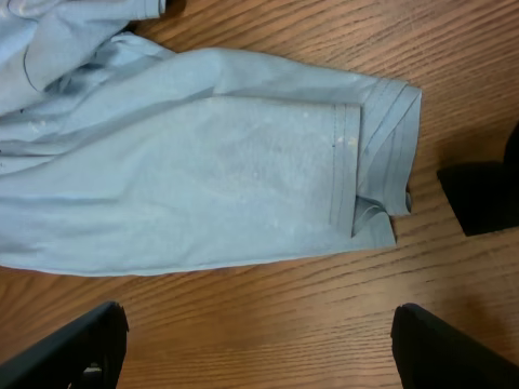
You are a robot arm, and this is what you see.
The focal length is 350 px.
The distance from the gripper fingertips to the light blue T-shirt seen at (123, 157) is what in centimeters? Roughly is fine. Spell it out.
Twenty-six centimetres.

